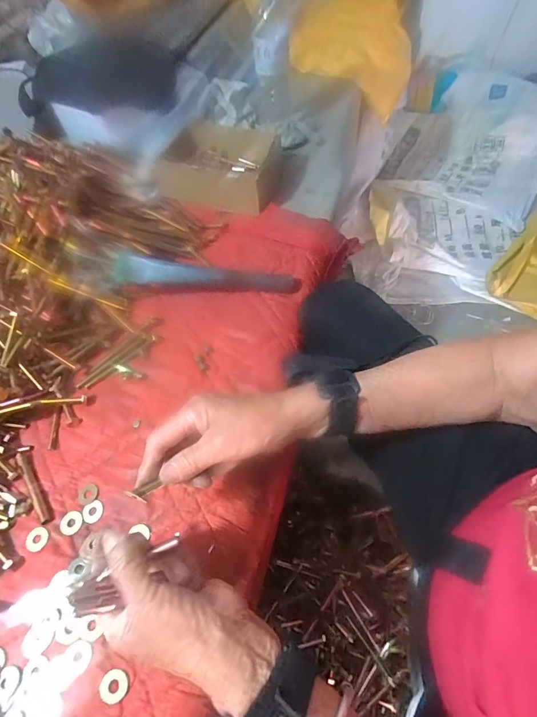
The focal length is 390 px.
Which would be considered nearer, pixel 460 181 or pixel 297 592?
pixel 297 592

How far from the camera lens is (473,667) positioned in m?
0.278

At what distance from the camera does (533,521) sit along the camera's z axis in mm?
256

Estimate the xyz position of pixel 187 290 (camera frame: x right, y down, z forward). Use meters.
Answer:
(-0.113, -0.094, 0.542)

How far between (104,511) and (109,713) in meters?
0.159

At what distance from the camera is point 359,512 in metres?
0.736

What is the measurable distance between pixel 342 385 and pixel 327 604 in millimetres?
436

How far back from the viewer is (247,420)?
31.8cm

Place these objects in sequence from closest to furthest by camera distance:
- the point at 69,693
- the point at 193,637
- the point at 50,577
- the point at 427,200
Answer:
the point at 193,637 < the point at 69,693 < the point at 50,577 < the point at 427,200

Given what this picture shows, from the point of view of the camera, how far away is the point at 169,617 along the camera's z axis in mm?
248

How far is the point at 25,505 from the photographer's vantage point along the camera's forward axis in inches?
15.84

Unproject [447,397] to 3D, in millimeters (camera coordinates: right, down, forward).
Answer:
(158, 34, 342)

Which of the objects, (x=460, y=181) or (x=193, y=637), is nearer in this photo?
(x=193, y=637)

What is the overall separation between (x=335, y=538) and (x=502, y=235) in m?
0.964

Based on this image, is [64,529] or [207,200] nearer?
[64,529]

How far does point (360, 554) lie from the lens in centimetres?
66.2

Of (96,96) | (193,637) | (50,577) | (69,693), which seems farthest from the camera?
(96,96)

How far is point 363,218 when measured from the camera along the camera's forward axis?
3.849 feet

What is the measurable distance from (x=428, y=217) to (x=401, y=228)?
138 millimetres

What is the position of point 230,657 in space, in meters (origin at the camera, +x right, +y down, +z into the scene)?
(-0.024, 0.187, 0.243)

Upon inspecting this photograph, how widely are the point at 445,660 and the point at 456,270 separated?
39.10 inches

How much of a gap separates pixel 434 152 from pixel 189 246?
111.2 centimetres

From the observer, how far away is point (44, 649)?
0.336 m
